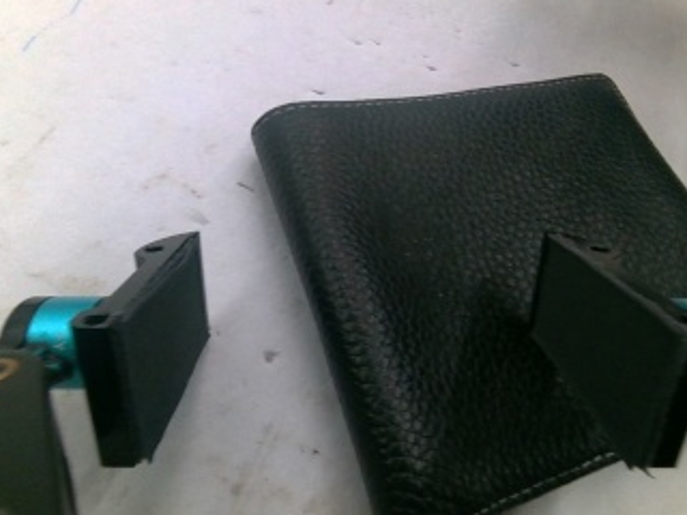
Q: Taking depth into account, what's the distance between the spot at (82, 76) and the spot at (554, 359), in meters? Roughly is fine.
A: They're about 0.14 m apart.
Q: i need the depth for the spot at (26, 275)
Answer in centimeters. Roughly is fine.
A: Depth: 10 cm.
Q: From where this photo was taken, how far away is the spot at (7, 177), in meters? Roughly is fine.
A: I'd estimate 0.11 m.
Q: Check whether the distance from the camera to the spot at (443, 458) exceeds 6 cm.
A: Yes
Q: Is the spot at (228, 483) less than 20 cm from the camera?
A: Yes
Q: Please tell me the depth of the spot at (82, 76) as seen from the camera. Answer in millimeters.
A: Around 126 mm.
